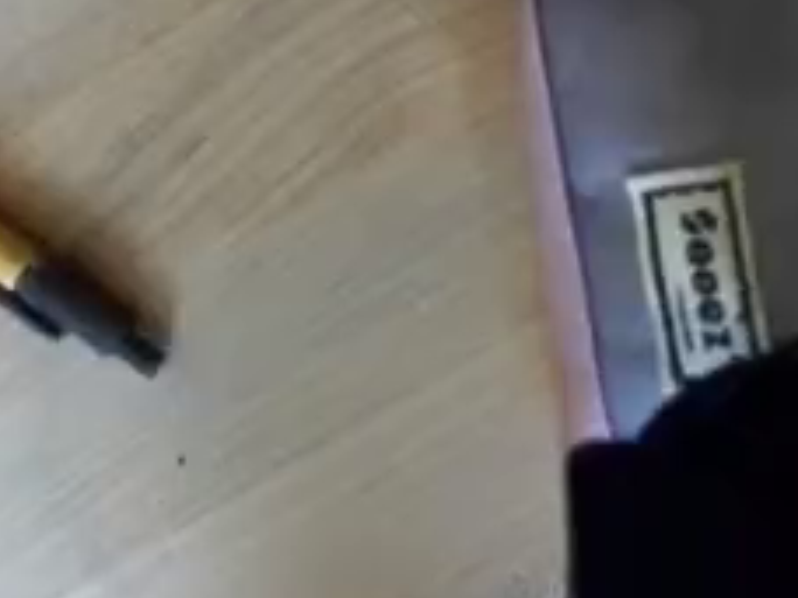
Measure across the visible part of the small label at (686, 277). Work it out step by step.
True size ~ 1.8 cm
Edge pixels: (644, 284), (751, 268)
Size in pixels = sqrt((751 - 644)**2 + (284 - 268)**2) = 108 px
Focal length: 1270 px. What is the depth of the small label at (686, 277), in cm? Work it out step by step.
Distance = focal length * true size / size in pixels = 1270 * 1.8 / 108 = 21.2 cm
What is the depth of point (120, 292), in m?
0.274
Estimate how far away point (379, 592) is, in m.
0.282
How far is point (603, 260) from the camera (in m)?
0.221
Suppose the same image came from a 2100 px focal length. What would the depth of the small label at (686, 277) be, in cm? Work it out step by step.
Distance = focal length * true size / size in pixels = 2100 * 1.8 / 108 = 35.0 cm
